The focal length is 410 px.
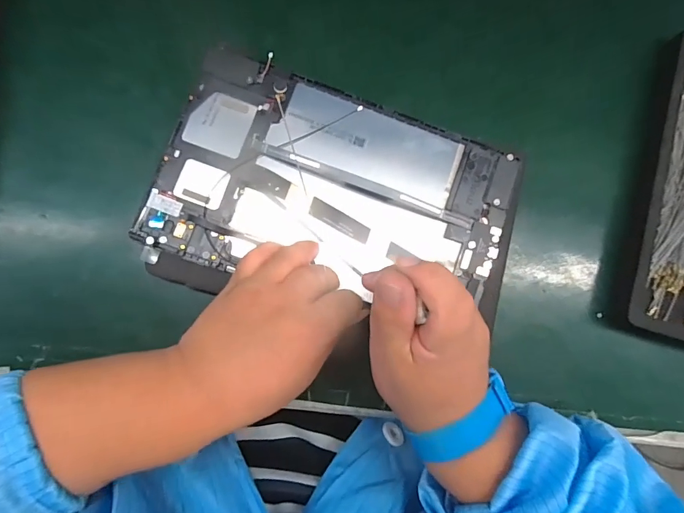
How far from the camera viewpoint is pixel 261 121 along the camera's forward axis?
0.287 metres

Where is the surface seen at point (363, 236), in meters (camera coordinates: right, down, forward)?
(0.015, -0.014, 0.285)

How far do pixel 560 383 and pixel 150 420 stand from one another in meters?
0.288

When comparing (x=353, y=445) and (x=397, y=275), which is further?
(x=353, y=445)

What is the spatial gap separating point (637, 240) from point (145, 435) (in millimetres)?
358

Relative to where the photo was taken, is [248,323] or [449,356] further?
[248,323]

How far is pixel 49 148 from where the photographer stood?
11.15 inches

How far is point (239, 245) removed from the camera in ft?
0.932

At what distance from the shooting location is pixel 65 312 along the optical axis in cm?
28.3

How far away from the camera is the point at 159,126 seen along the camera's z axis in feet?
0.997

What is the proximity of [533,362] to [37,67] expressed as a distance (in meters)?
0.432

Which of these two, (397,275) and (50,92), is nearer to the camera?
(397,275)

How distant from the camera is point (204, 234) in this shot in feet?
0.898

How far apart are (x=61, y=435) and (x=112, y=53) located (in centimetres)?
26.8

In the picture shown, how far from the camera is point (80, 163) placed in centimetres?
28.7

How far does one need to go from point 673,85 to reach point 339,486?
1.281 ft

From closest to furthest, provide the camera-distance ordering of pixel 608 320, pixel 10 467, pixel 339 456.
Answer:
pixel 10 467
pixel 339 456
pixel 608 320

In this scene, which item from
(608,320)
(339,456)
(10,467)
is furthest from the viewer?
(608,320)

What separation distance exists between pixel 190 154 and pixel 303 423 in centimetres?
21.1

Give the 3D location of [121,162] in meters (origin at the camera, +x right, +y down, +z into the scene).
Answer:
(-0.160, -0.068, 0.294)

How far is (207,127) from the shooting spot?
0.930 feet

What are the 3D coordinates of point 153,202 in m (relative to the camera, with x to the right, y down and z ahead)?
(-0.126, -0.036, 0.272)

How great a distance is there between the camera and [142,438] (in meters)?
0.203
